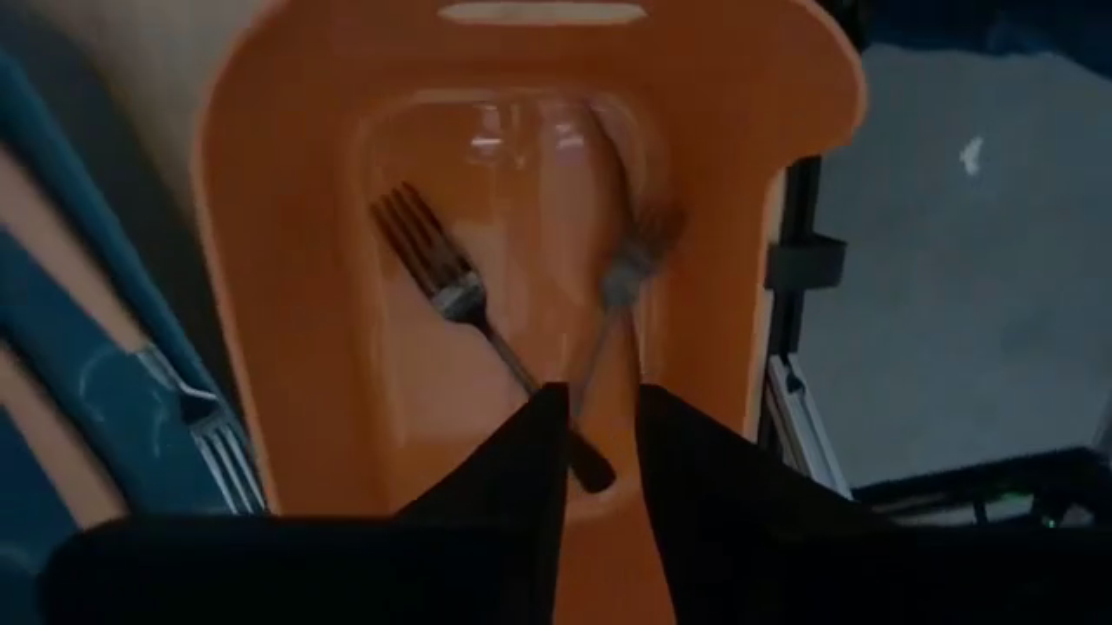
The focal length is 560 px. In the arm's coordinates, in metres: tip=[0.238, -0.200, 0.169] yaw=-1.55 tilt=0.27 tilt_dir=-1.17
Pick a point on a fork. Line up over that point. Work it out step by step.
Fork: pixel (442, 269)
Where the gripper would land: (491, 270)
Offset right in the image ≈ -0.024 m
Offset up in the image ≈ 0.002 m
Image right, in the arm's axes = (cos(yaw), sin(yaw)) = (cos(-1.55), sin(-1.55)) = (0.021, -1.000)
Image up, in the arm's axes = (-sin(yaw), cos(yaw)) = (1.000, 0.021)
Move = offset right · image right + offset up · image up = -0.024 · (0.021, -1.000) + 0.002 · (1.000, 0.021) = (0.001, 0.024) m
New position = tip + move = (0.238, -0.200) + (0.001, 0.024) = (0.239, -0.176) m
Length of the move = √(0.001² + 0.024²) = 0.024 m
Lined up before the move (within 0.02 m)? 0.024 ≥ 0.02, so no
